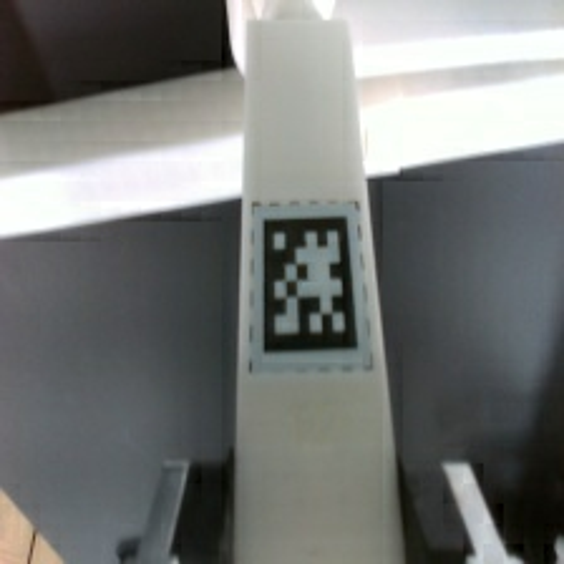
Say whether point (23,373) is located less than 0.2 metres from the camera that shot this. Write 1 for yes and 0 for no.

0

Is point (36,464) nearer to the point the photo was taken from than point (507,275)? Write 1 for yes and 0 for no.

0

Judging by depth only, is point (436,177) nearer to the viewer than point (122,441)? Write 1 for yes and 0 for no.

1

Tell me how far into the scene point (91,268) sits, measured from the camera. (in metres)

About 0.258 metres.

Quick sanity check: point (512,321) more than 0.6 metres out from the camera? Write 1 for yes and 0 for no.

0

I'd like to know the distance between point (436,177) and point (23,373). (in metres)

About 0.308 metres.

